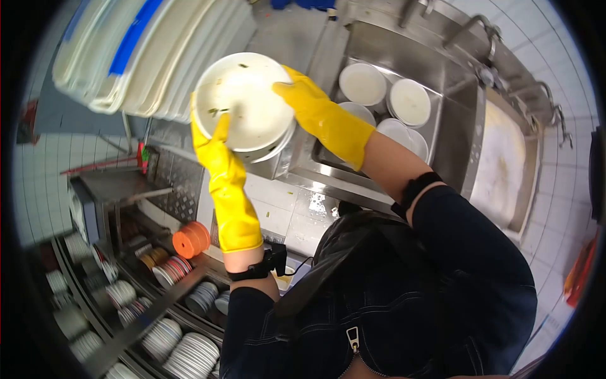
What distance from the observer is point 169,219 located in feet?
5.106

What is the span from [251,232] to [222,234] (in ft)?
0.168

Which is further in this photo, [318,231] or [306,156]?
[318,231]

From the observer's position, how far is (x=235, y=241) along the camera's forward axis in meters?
0.303

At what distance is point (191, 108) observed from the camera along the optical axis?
275 millimetres

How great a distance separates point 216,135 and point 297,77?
0.181 m

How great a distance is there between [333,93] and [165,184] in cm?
173.8

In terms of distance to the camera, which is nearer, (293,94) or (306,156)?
(293,94)

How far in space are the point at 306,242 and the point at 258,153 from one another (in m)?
1.114

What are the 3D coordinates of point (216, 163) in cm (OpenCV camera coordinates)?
(-15.2, -2.3, 29.2)

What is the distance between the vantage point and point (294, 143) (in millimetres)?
522

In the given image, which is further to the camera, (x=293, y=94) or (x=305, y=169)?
(x=305, y=169)

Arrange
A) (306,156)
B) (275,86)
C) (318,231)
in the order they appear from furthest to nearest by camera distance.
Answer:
(318,231) > (306,156) > (275,86)

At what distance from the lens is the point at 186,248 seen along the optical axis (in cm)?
128.9

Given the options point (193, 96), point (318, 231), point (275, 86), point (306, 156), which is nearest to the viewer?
point (193, 96)

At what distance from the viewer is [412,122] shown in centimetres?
66.8

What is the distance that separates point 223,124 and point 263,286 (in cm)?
29.2

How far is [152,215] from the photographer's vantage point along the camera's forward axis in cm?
154.1

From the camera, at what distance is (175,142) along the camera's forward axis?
54.4cm

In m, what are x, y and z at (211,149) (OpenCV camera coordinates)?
(-0.158, -0.045, 0.283)

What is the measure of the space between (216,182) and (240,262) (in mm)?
146

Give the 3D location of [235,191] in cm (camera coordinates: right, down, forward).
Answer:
(-12.2, 2.3, 30.4)

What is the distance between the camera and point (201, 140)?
0.293 meters
